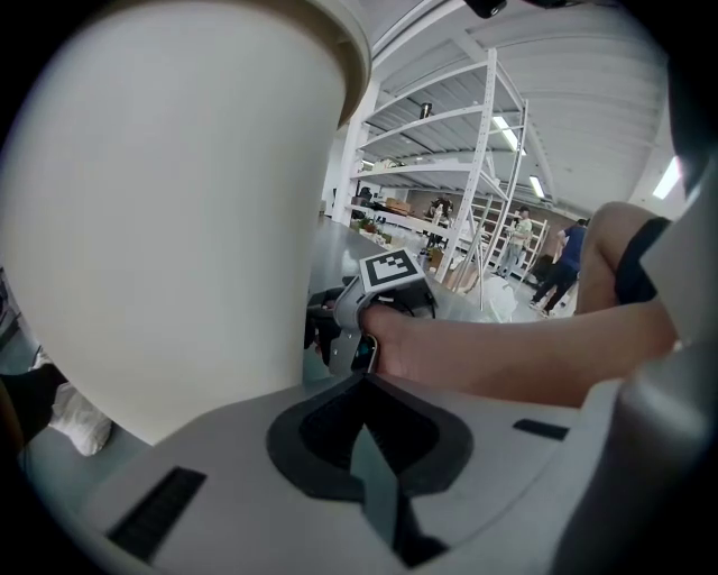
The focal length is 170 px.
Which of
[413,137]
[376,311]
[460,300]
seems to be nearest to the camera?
[376,311]

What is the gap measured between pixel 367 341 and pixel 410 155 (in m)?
2.545

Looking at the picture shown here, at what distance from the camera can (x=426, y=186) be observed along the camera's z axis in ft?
5.536

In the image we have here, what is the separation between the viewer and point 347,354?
0.533 ft

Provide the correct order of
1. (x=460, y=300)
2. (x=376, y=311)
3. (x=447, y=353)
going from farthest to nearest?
(x=460, y=300) → (x=376, y=311) → (x=447, y=353)

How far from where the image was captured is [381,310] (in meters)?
0.174

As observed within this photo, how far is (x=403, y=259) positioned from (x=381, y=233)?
7.883 ft

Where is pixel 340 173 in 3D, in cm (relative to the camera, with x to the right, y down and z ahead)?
(-29.9, -173.6, 222.8)

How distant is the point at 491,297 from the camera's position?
1053mm

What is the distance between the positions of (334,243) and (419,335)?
1.263 metres

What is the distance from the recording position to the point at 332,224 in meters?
2.248

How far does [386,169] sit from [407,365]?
1.797m

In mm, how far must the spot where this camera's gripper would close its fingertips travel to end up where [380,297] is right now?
85

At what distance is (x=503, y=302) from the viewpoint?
1.009m

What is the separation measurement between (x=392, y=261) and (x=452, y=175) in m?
1.249

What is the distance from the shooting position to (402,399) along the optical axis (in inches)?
3.04

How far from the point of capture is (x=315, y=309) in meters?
0.211

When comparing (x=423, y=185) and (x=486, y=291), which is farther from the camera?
(x=423, y=185)

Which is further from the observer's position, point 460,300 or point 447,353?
point 460,300

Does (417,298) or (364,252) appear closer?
(417,298)

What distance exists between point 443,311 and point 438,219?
1.240m

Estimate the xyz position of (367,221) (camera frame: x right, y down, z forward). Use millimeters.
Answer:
(105, -1039, 2480)

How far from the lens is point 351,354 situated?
16.0cm

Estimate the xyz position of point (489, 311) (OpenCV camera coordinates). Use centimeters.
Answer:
(89.9, 15.3, 100.9)

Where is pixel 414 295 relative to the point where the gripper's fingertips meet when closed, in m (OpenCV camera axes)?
(0.054, -0.046, 0.078)

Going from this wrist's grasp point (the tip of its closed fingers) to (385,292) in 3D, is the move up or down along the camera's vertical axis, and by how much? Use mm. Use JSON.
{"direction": "up", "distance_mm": 50}
